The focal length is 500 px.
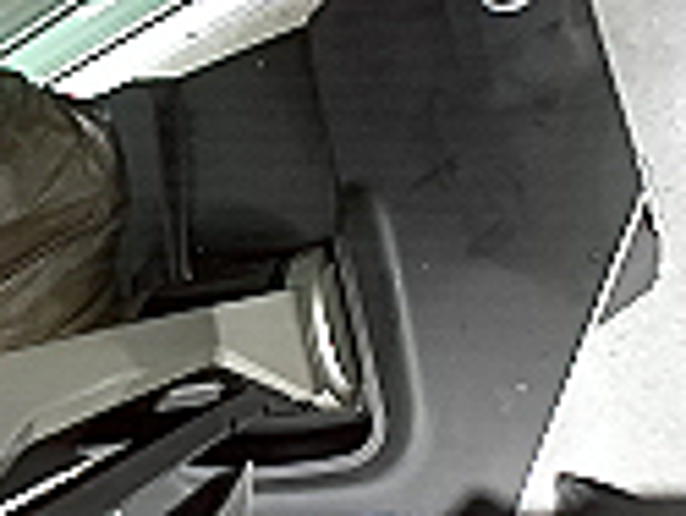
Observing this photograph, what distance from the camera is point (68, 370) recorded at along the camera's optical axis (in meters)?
0.181

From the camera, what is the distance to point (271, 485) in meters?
0.398

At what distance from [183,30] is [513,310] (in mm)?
679

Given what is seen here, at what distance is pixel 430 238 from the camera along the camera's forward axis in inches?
15.56

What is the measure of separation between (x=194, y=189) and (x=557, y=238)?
0.337 metres

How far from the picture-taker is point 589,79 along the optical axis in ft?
1.204

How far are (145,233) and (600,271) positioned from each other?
407mm

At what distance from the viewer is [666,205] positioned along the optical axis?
61.8cm

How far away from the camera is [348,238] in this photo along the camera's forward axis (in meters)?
0.403

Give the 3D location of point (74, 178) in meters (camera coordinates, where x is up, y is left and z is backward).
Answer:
(0.047, 0.158, -0.291)

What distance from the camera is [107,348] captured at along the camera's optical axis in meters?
0.199

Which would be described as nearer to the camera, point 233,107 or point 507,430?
point 507,430

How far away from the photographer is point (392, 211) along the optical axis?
40.7 cm

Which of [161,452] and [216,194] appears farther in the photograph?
[216,194]

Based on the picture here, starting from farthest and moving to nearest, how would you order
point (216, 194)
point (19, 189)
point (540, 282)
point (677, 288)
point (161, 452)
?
1. point (677, 288)
2. point (216, 194)
3. point (540, 282)
4. point (19, 189)
5. point (161, 452)

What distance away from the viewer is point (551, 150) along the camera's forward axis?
37.3cm

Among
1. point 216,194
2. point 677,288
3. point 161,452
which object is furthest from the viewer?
point 677,288

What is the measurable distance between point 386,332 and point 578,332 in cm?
14.0

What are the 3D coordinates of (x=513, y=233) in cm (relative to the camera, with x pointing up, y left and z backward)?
(1.9, -12.9, -37.7)

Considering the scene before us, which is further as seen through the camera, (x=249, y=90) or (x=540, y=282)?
(x=249, y=90)

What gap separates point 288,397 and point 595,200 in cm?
25.9

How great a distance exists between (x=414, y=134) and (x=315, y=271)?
0.146 meters

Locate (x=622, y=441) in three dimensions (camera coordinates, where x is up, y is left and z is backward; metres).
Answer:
(-0.240, -0.365, -0.648)
